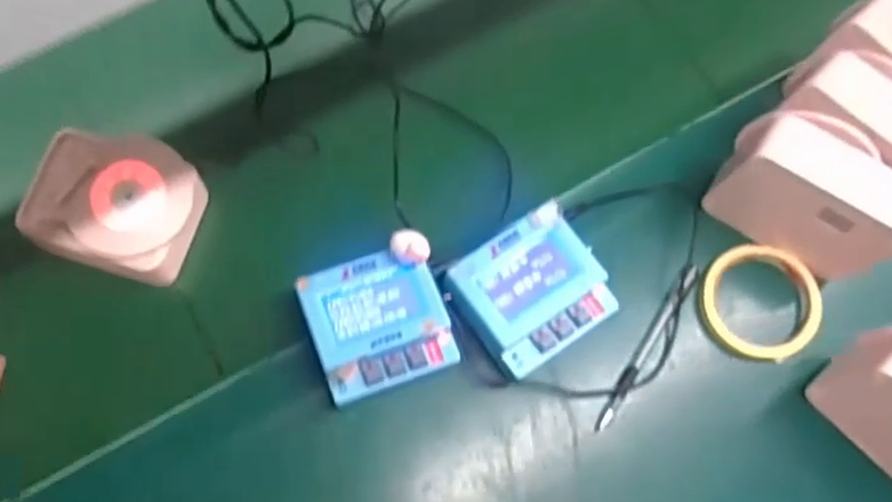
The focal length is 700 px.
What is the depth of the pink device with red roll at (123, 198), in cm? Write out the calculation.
Opposite edges: (37, 169), (195, 235)
True span: about 14.1 cm
Span in pixels = sqrt((195 - 37)^2 + (235 - 169)^2) = 171 px
Distance from the camera = focal length * true span / span in pixels = 700 * 14.1 / 171 = 57.7 cm
